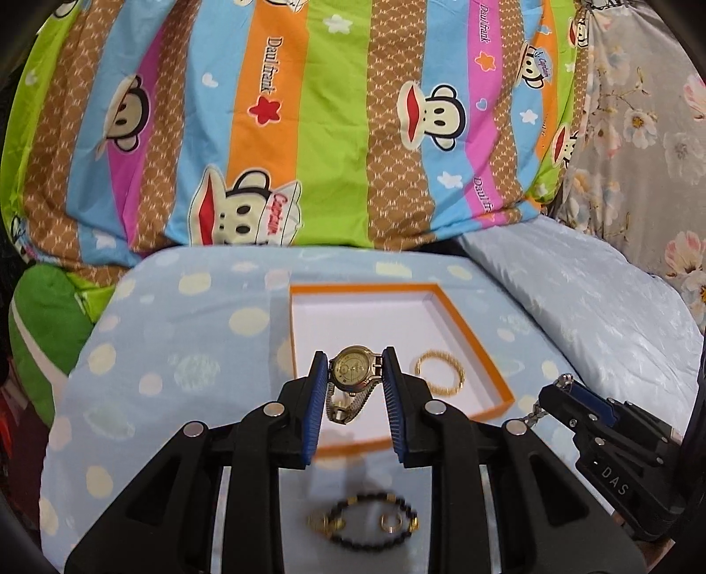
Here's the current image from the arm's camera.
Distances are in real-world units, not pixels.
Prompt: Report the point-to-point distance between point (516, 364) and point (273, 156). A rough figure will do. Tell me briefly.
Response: approx 0.53 m

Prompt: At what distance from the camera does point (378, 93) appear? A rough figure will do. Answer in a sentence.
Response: The depth is 0.50 m.

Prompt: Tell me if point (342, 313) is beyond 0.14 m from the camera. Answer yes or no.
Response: Yes

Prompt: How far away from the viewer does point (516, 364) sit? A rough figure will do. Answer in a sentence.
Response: Its depth is about 0.30 m.

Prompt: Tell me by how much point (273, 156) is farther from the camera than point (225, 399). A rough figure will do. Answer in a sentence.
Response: Point (273, 156) is farther by 0.24 m.

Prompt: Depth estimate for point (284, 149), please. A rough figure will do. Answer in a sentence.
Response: The depth is 0.47 m.

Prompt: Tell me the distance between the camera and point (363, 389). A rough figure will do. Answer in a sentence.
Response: I'd estimate 0.11 m.

